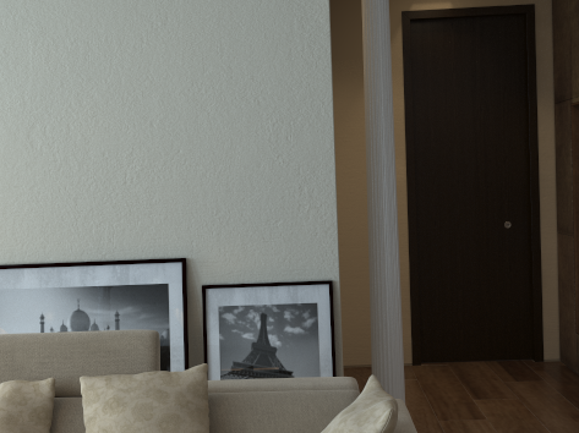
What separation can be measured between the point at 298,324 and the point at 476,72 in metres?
3.72

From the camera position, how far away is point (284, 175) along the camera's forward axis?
19.0 ft

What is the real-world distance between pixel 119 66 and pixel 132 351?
2.00 meters

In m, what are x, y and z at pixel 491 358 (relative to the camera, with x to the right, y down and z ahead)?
(1.63, 1.15, 8.82)

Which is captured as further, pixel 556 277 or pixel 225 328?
pixel 556 277

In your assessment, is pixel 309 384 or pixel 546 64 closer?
pixel 309 384

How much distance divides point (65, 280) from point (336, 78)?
11.8 feet

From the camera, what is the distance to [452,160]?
8769 millimetres

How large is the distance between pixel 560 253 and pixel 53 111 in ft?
14.7

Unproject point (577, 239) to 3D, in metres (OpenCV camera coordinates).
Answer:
(2.12, 0.17, 8.15)

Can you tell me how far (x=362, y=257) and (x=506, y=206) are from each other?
1211 millimetres

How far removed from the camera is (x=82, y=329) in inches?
227

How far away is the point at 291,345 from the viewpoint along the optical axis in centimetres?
575

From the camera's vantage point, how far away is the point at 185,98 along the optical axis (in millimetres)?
5788

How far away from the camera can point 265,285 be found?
19.0ft

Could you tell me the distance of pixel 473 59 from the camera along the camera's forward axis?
344 inches

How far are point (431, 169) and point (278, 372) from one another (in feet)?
11.4

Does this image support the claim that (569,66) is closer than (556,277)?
Yes

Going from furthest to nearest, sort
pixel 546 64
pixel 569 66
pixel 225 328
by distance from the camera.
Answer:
pixel 546 64
pixel 569 66
pixel 225 328

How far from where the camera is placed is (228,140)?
5.79 m

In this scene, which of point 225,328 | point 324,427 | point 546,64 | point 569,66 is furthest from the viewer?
point 546,64

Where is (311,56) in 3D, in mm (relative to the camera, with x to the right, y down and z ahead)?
(113, -839, 5766)

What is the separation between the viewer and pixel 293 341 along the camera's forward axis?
5.75m
